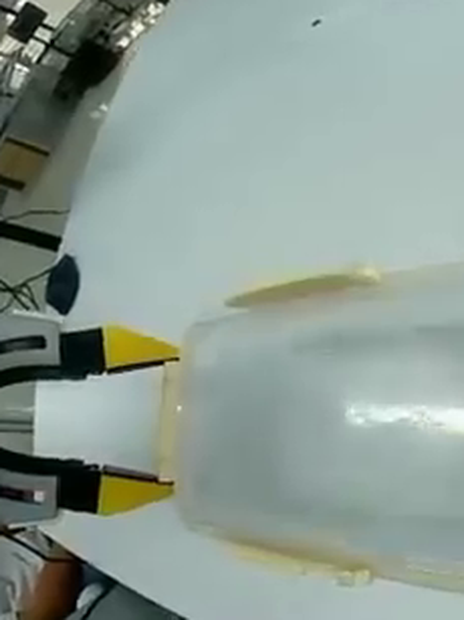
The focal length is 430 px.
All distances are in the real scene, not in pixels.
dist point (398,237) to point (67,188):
367.2 centimeters.
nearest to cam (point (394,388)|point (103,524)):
Point (394,388).
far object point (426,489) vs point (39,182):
Point (39,182).
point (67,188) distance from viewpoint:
340.4 centimeters.
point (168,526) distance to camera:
32.8 centimeters.
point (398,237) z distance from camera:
24.6 centimeters.
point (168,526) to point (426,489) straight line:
24.9 centimeters.
